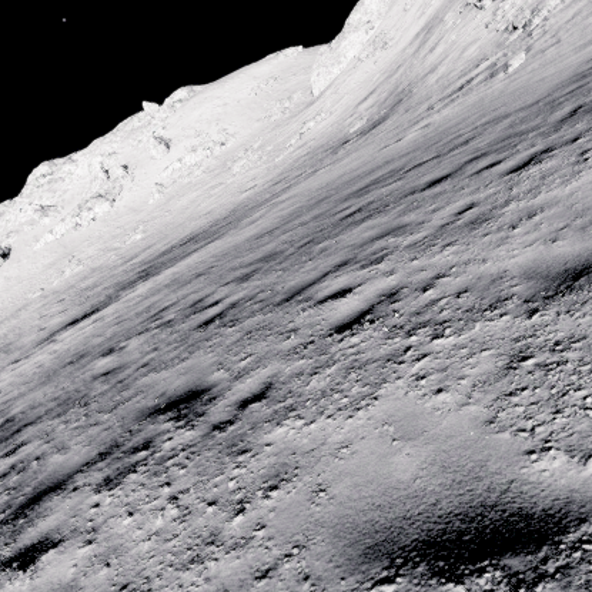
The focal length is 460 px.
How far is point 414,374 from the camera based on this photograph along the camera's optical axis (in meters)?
3.50

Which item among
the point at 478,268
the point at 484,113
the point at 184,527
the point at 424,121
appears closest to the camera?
the point at 184,527

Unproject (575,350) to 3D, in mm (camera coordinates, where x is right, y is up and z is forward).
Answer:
(1820, -353, 2802)

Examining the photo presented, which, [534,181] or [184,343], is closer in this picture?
[534,181]

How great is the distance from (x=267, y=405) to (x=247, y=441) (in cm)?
47

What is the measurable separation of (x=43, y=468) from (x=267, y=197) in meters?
24.8

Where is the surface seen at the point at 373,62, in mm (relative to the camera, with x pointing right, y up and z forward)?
(7316, 21545, 42767)

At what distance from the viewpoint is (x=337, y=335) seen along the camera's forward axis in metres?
4.87

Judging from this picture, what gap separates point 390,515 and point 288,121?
51519mm

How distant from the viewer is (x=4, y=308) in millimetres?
51067

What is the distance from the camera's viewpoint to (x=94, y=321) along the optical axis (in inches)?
763

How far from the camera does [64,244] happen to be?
5788 centimetres

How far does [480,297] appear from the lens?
405cm

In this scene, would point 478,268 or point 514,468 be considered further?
point 478,268

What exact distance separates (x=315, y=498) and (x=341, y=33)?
59438 mm

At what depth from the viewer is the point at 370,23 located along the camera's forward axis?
49.4 m

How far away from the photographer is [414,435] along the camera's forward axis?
2.88 m

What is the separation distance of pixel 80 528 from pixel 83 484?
83 centimetres

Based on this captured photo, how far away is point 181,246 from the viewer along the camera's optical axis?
31.3 metres

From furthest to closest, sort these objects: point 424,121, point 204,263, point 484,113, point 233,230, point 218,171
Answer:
1. point 218,171
2. point 233,230
3. point 424,121
4. point 204,263
5. point 484,113

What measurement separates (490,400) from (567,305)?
1090 mm

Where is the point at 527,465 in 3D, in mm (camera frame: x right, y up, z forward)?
(1204, -882, 2236)
